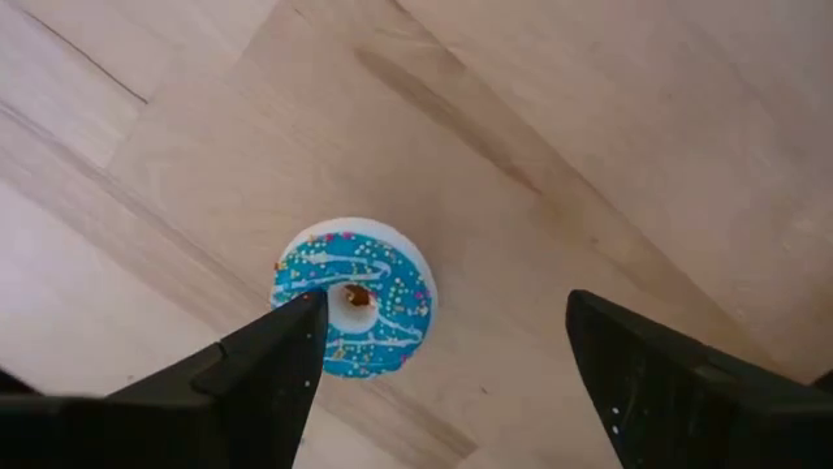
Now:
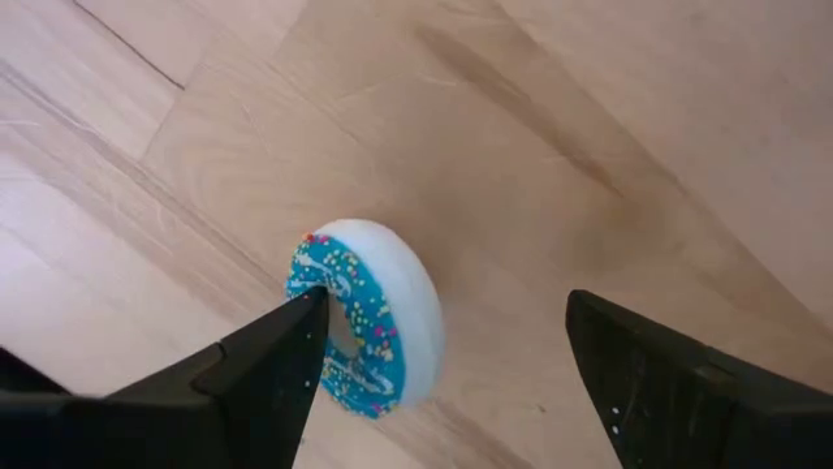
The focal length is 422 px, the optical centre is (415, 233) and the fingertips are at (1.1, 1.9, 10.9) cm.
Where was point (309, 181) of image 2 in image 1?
[271, 189]
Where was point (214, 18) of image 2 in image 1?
[174, 39]
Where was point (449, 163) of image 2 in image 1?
[395, 169]
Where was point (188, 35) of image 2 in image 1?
[149, 54]
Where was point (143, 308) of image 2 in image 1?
[119, 312]
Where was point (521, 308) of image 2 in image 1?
[466, 298]
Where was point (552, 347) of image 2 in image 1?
[496, 333]
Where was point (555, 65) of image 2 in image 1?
[481, 83]
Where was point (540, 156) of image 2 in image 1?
[473, 163]
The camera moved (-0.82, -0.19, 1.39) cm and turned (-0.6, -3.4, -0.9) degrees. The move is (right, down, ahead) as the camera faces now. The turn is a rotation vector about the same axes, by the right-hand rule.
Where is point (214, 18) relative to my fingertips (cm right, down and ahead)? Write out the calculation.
Match in image 1: (174, 39)
Lens distortion: small
With the camera's turn undone = (174, 39) rotated by (0.6, 3.4, 0.9) degrees = (208, 36)
Parallax in y = 36 - 18 = 18 px
Pixels from centre = 36 - 233 = -197 px
Depth = (focal length * move down - pixels from centre * move ahead) / parallax = (422 * (-0.19) - (-197) * 1.39) / 18 = (-80.18 - (-273.83)) / 18 = 193.65 / 18 = 10.8 cm
Right of the camera = (x - centre x) * depth / focal length = (214 - 415) * 10.8 / 422 = -5.1 cm
Down from the camera = (y - centre y) * depth / focal length = (18 - 233) * 10.8 / 422 = -5.5 cm
From the fingertips = (right, down, depth) - fingertips = (-5.1, -5.5, 10.8) - (1.1, 1.9, 10.9) = (-6.2, -7.4, -0.1) cm
If I closed now, would that point be between the fingertips? no
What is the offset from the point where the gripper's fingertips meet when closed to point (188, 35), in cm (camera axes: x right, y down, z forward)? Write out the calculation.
Match in image 1: (149, 54)
Lens distortion: small
With the camera's turn undone = (149, 54) rotated by (0.6, 3.4, 0.9) degrees = (184, 51)
Parallax in y = 51 - 35 = 16 px
Pixels from centre = 51 - 233 = -182 px
Depth = (focal length * move down - pixels from centre * move ahead) / parallax = (422 * (-0.19) - (-182) * 1.39) / 16 = (-80.18 - (-252.98)) / 16 = 172.8 / 16 = 10.8 cm
Right of the camera = (x - centre x) * depth / focal length = (188 - 415) * 10.8 / 422 = -5.8 cm
Down from the camera = (y - centre y) * depth / focal length = (35 - 233) * 10.8 / 422 = -5.1 cm
From the fingertips = (right, down, depth) - fingertips = (-5.8, -5.1, 10.8) - (1.1, 1.9, 10.9) = (-6.9, -7.0, -0.1) cm
If I closed now, would that point be between the fingertips? no
